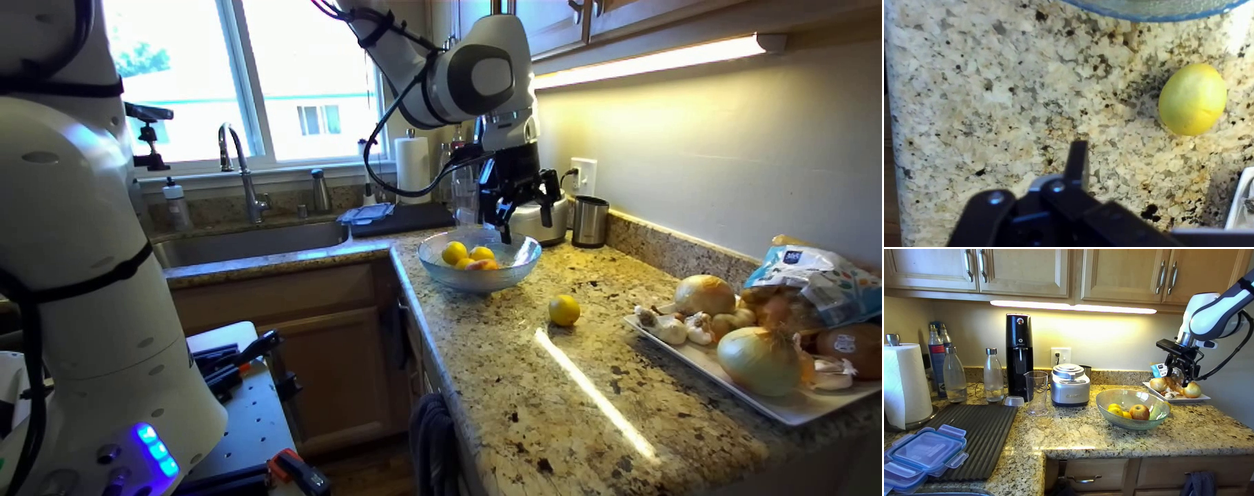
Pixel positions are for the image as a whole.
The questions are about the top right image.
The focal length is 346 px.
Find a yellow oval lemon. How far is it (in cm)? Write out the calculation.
Pixel: (1192, 99)
Edges: (1170, 130), (1216, 69)
Size in the image = sqrt((1216 - 1170)^2 + (130 - 69)^2) = 76 px
Physical size: about 6.8 cm
Distance = focal length * physical size / size in the image = 346 * 6.8 / 76 = 31.0 cm
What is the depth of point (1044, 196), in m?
0.110
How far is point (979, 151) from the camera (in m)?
0.344
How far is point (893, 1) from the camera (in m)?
0.278
